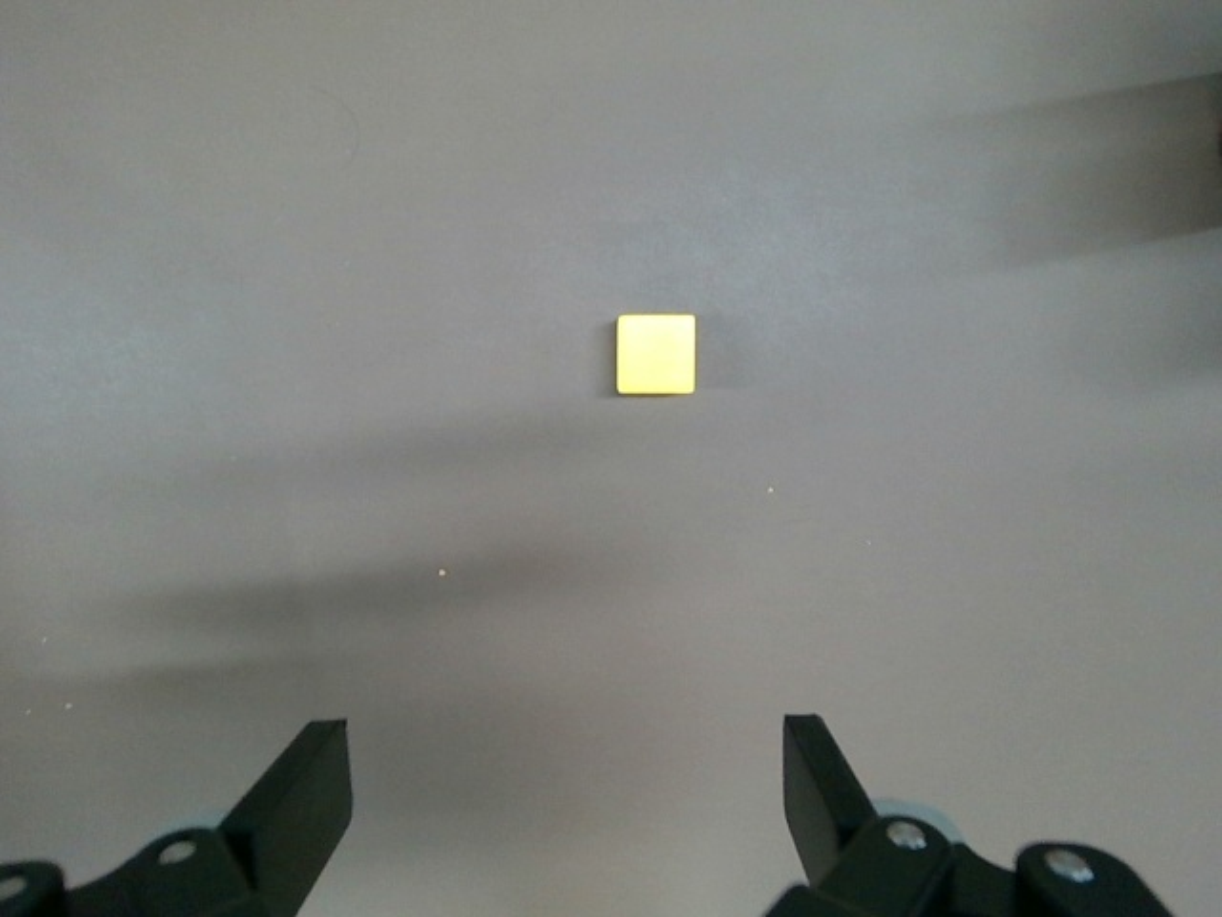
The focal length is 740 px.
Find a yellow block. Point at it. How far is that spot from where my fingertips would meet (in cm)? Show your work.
Where the fingertips would meet: at (566, 730), depth ≈ 16.4 cm
Yellow block: at (657, 356), depth ≈ 47.1 cm
Forward = object depth − fingertip depth = 47.1 − 16.4 = 30.7 cm
Right of the fingertips ≈ 3.8 cm
Down from the fingertips ≈ -12.7 cm
Total distance = √(forward² + right² + down²) = √(30.7² + 3.8² + (-12.7)²) = 33.4 cm
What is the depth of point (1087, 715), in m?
0.552
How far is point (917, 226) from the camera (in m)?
0.499
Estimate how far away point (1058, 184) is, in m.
0.492
